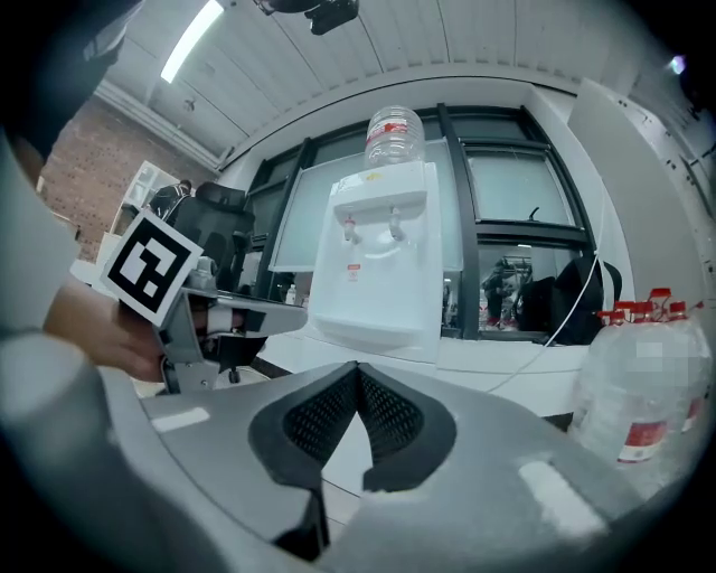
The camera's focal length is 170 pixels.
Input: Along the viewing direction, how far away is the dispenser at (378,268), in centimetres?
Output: approx. 36.8 centimetres
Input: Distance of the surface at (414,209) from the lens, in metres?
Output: approx. 0.356 metres
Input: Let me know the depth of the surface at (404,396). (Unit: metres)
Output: approx. 0.063 metres
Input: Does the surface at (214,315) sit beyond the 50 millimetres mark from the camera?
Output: yep
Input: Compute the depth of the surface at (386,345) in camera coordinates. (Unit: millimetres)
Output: approx. 290 millimetres
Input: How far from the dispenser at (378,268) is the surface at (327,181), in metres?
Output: approx. 1.506 metres
